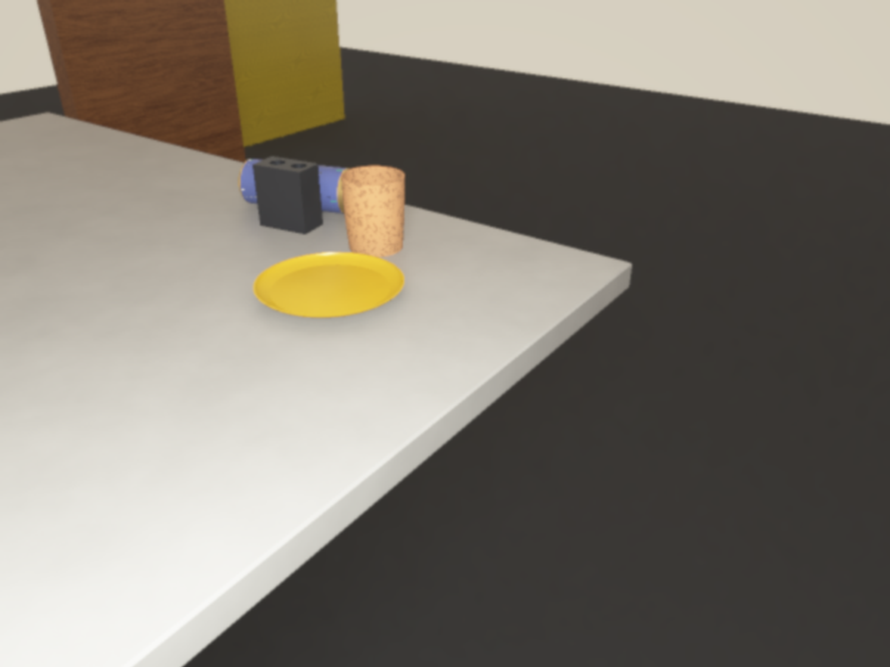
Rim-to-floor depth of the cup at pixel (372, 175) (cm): 7
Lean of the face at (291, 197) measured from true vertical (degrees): 0
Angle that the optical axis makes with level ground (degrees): 29
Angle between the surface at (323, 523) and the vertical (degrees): 1
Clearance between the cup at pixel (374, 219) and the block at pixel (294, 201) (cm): 6
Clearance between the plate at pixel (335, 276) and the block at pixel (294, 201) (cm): 8
